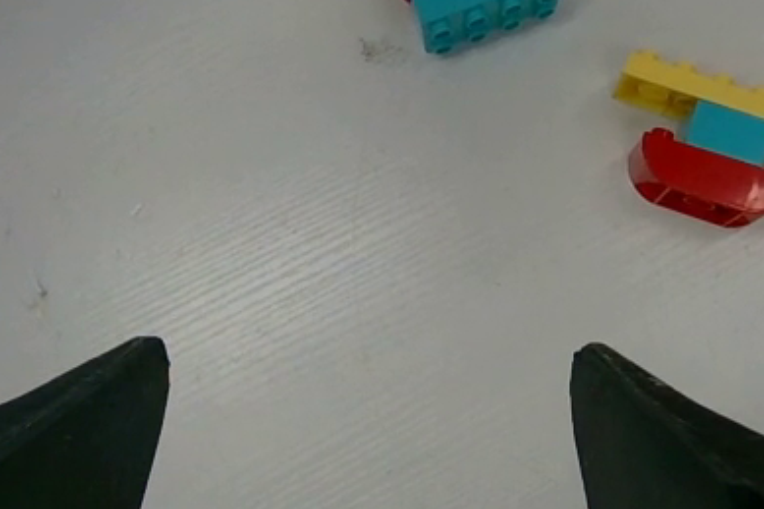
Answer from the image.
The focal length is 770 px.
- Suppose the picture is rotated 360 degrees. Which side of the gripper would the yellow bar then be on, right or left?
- right
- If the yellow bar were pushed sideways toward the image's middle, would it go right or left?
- left
